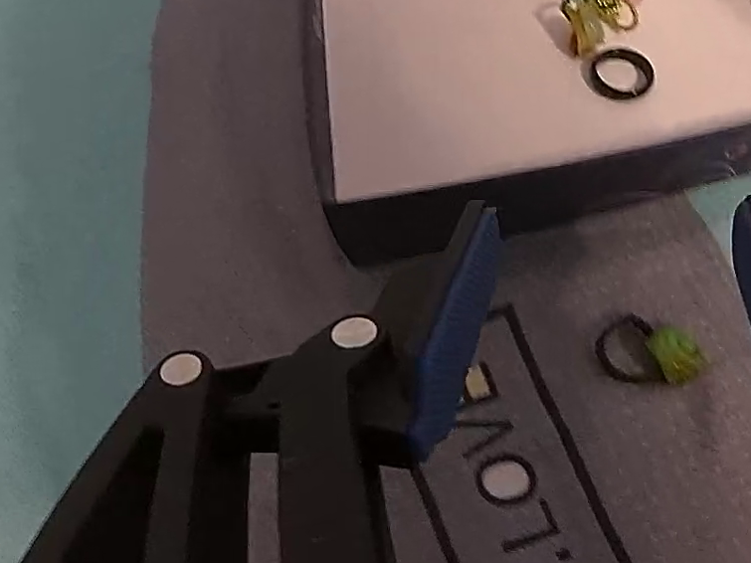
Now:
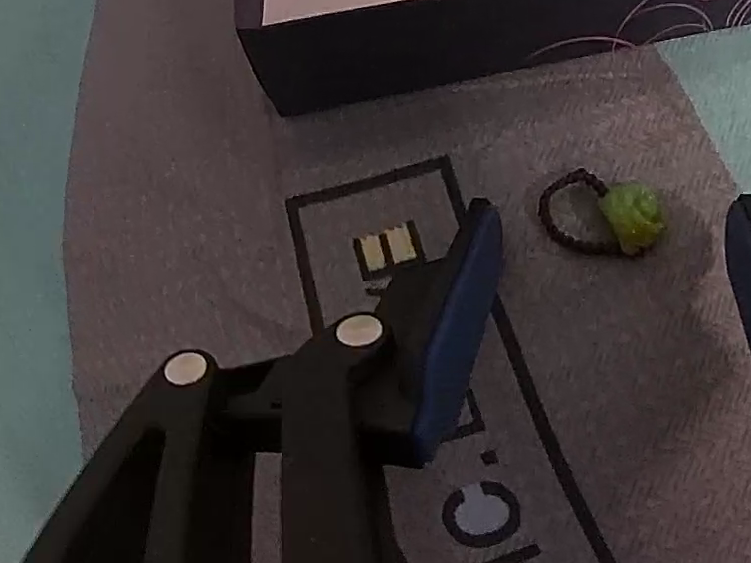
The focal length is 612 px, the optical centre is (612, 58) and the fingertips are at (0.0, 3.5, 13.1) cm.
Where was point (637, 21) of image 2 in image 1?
[672, 180]
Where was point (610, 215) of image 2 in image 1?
[656, 352]
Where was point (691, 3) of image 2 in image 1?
[720, 161]
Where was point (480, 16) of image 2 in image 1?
[541, 188]
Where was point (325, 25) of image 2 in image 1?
[403, 201]
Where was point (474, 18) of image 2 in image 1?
[536, 190]
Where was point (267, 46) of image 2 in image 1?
[347, 215]
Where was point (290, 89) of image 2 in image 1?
[367, 247]
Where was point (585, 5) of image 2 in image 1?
[627, 169]
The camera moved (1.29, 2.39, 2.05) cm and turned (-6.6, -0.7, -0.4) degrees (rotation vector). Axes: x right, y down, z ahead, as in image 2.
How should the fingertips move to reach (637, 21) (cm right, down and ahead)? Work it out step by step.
In image 1: (672, 180)
Lens distortion: small
With the camera's turn undone = (672, 180) rotated by (6.6, 0.7, 0.4) degrees = (678, 109)
Parallax in y = 109 - 21 = 88 px
Pixels from centre = 109 - 58 = 51 px
Depth = (focal length × move down - pixels from centre × move ahead) / parallax = (612 × 2.39 - 51 × 2.05) / 88 = (1462.68 - 104.55) / 88 = 1358.13 / 88 = 15.4 cm
Right of the camera = (x - centre x) × depth / focal length = (637 - 612) × 15.4 / 612 = 0.6 cm
Down from the camera = (y - centre y) × depth / focal length = (21 - 58) × 15.4 / 612 = -0.9 cm
From the fingertips = (right, down, depth) - fingertips = (0.6, -0.9, 15.4) - (0.0, 3.5, 13.1) = (0.6, -4.4, 2.3) cm
Would the fingertips close on that exact spot? no
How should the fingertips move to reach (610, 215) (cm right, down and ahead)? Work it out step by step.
In image 1: (656, 352)
Lens distortion: too large to triangulate
Estimated depth ≈ 12.6 cm
Right of the camera = (x - centre x) × depth / focal length = (610 - 612) × 12.6 / 612 = 0.0 cm
Down from the camera = (y - centre y) × depth / focal length = (215 - 58) × 12.6 / 612 = 3.2 cm
From the fingertips = (right, down, depth) - fingertips = (0.0, 3.2, 12.6) - (0.0, 3.5, 13.1) = (0.0, -0.3, -0.5) cm
Would the fingertips close on that exact spot? yes
